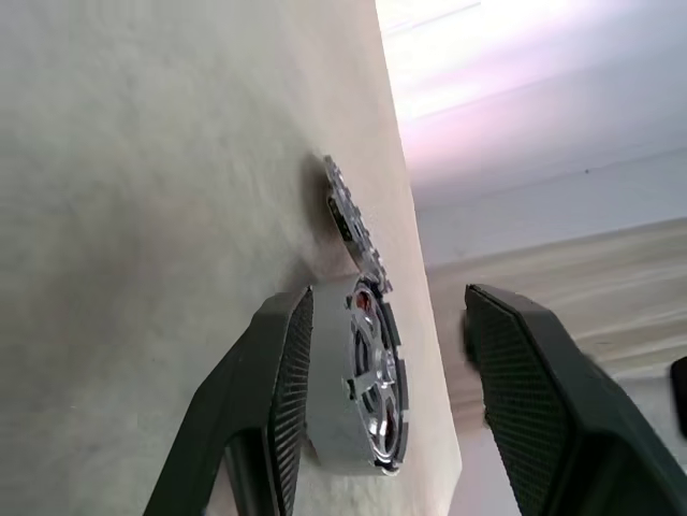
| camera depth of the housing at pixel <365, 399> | 17.3 centimetres |
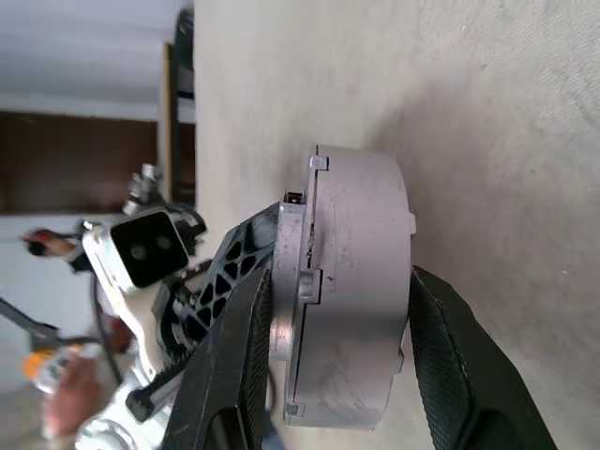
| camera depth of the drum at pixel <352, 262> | 8.6 centimetres |
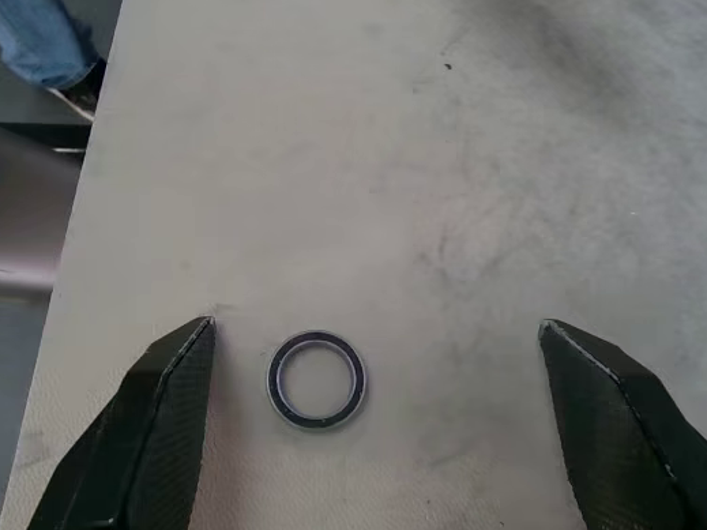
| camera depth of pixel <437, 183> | 12.3 centimetres |
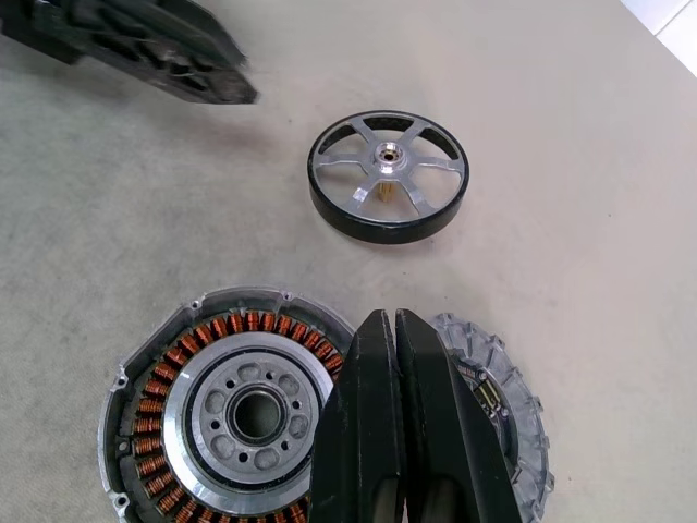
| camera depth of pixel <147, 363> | 14.2 centimetres |
